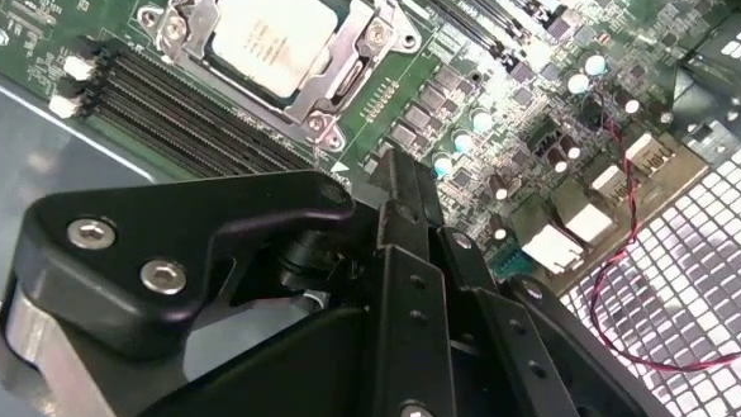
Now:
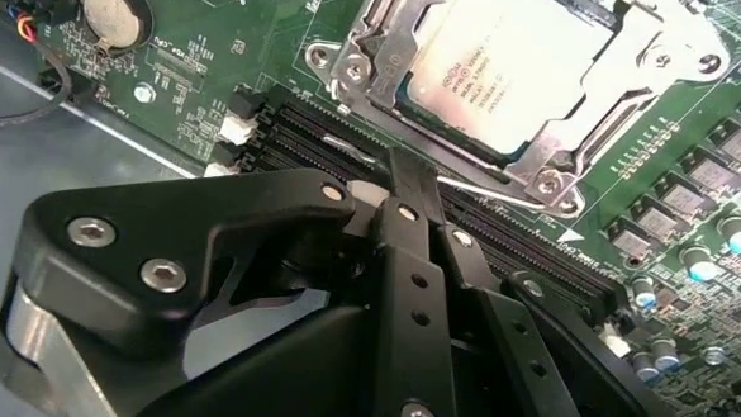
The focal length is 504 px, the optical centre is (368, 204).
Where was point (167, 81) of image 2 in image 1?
[20, 28]
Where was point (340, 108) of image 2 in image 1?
[163, 58]
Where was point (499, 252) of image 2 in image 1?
hidden
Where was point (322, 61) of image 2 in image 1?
[151, 22]
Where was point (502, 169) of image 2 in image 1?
[282, 110]
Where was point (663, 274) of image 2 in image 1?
hidden
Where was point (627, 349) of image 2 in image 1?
hidden
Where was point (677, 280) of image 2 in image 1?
hidden
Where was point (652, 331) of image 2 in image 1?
hidden
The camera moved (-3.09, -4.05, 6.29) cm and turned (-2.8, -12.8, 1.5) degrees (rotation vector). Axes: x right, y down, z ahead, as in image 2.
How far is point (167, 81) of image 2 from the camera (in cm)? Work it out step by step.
Match in image 1: (20, 28)
Lens distortion: small
With the camera's turn undone = (20, 28) rotated by (2.8, 12.8, -1.5) degrees = (158, 29)
Disparity in y = 29 - 81 = -52 px
Pixels from centre = 29 - 204 = -175 px
Depth = (focal length * move down - pixels from centre * move ahead) / disparity = (504 * (-4.05) - (-175) * 6.29) / (-52) = (-2041.2 - (-1100.75)) / (-52) = -940.45 / (-52) = 18.1 cm
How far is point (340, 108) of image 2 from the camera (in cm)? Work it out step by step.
Match in image 1: (163, 58)
Lens distortion: small
With the camera's turn undone = (163, 58) rotated by (2.8, 12.8, -1.5) degrees = (279, 45)
Disparity in y = 45 - 108 = -63 px
Pixels from centre = 45 - 204 = -159 px
Depth = (focal length * move down - pixels from centre * move ahead) / disparity = (504 * (-4.05) - (-159) * 6.29) / (-63) = (-2041.2 - (-1000.11)) / (-63) = -1041.09 / (-63) = 16.5 cm
